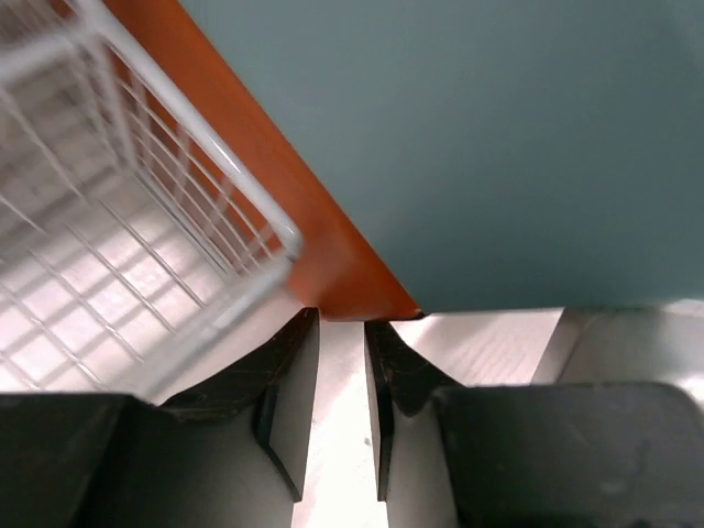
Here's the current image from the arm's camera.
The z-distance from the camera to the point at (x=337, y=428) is 165 millimeters.
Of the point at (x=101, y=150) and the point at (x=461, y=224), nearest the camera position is the point at (x=461, y=224).
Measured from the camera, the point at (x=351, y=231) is 89 millimeters away.
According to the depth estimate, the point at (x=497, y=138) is 49 millimeters from the camera.
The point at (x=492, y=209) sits 58 millimeters from the camera.
